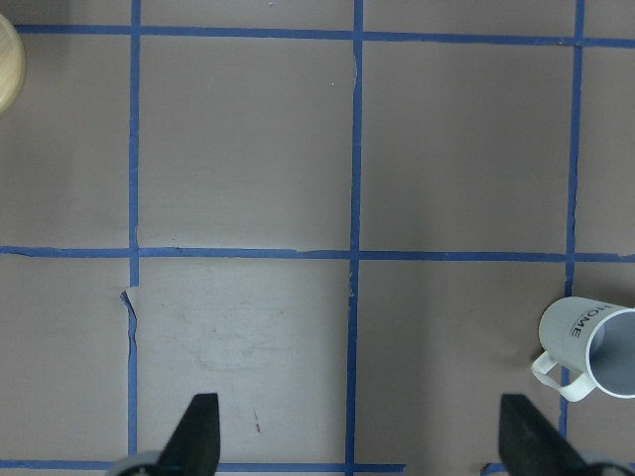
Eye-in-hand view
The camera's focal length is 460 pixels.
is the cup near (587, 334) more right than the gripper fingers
yes
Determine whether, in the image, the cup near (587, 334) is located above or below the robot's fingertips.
above
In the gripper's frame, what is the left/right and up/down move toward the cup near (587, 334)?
9.1 in to the right, 2.3 in down
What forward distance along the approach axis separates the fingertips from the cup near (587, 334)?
approximately 10.2 in
